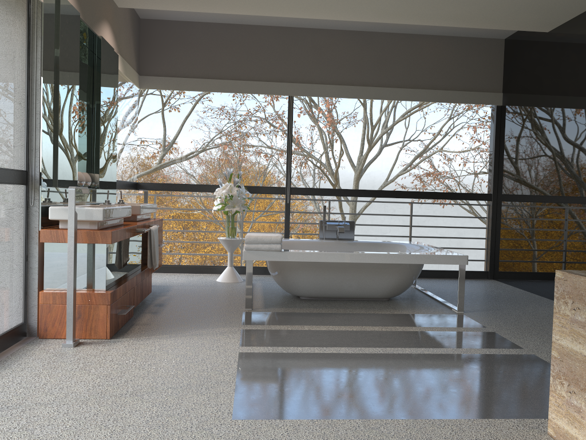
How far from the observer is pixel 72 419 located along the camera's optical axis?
2.15m

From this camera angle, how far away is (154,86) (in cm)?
598

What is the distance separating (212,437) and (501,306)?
354 centimetres

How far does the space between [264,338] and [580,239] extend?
3.21 m

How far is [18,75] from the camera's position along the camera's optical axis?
5475mm

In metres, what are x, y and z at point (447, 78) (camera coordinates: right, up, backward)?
(1.90, 1.68, -6.26)

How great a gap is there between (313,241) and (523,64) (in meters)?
3.17

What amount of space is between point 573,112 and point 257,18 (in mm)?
3487

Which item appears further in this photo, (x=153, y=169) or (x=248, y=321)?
(x=153, y=169)

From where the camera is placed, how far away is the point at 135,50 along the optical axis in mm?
5752

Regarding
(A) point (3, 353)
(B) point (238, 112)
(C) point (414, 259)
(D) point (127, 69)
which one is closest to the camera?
(A) point (3, 353)

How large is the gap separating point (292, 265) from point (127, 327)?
1.54m

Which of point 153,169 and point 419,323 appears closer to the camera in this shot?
point 419,323

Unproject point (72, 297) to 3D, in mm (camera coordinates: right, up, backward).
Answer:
(-1364, -507, -3138)

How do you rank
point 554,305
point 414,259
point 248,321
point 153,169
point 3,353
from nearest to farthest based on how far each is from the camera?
1. point 554,305
2. point 3,353
3. point 248,321
4. point 414,259
5. point 153,169

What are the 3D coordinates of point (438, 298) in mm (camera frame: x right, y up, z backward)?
(1420, -814, -4967)

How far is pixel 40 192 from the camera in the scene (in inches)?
130

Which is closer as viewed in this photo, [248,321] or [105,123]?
[248,321]

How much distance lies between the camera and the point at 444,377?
2797mm

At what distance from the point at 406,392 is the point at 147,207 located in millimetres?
3006

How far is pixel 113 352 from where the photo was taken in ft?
10.0

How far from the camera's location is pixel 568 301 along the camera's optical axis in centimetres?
202

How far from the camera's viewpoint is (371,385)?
264 centimetres
